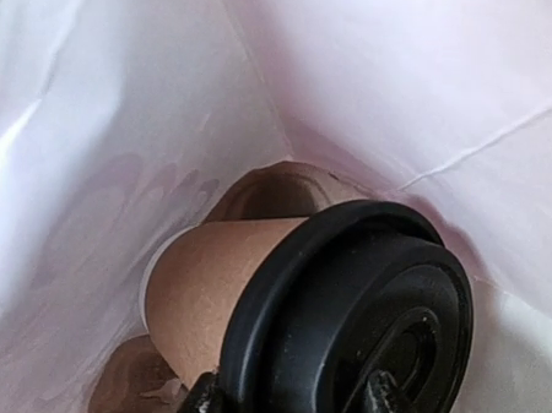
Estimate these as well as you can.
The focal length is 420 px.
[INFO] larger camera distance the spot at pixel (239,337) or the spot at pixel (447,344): spot at pixel (447,344)
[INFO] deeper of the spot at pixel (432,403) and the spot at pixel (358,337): spot at pixel (432,403)
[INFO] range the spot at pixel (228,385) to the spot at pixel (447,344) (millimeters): 63
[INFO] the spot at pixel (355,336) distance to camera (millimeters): 79
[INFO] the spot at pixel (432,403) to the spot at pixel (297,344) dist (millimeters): 61
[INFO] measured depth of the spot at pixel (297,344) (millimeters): 77
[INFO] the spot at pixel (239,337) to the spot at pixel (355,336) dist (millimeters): 22
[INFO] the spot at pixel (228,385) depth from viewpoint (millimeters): 77
